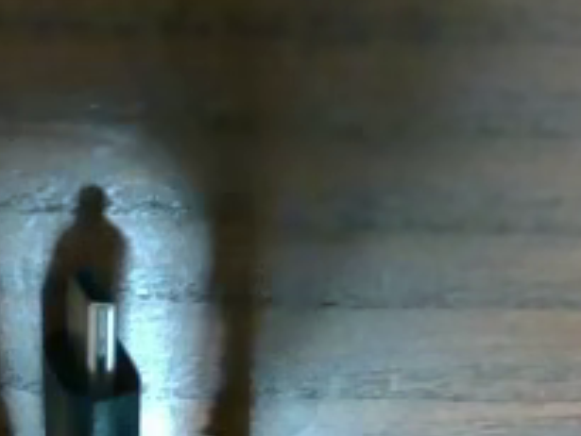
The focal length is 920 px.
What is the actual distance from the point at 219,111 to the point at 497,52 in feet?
0.07

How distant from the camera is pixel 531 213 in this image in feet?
0.26

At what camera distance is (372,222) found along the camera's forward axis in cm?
7.8

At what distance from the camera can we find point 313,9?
2.59 inches

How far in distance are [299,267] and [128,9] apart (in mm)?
28

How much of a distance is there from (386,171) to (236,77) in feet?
0.05

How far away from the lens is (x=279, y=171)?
0.241 ft

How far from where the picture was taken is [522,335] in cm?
9.0

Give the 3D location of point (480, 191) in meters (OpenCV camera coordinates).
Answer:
(0.014, -0.002, 0.078)

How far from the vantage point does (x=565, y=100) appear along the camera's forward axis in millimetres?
74

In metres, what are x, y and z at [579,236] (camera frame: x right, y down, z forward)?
(0.023, 0.002, 0.083)

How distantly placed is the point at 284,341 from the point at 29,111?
3.3 centimetres

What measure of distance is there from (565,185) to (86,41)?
4.0cm

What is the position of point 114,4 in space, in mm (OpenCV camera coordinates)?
(-12, -15, 62)

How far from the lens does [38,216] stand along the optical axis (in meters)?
0.07

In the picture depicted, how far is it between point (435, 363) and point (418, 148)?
0.03 metres

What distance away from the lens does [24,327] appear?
79mm

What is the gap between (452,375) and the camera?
9.1 centimetres
